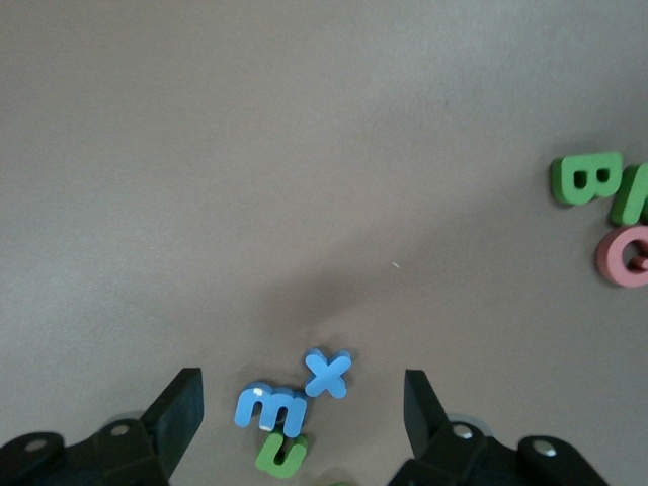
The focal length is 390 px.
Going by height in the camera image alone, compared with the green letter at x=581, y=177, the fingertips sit lower.
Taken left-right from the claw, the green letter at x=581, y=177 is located 14 centimetres to the right.
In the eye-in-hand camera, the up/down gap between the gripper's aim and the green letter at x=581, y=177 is 9 centimetres up.
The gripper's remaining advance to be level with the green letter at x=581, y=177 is 4 centimetres.
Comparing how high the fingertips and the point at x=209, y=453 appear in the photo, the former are higher.
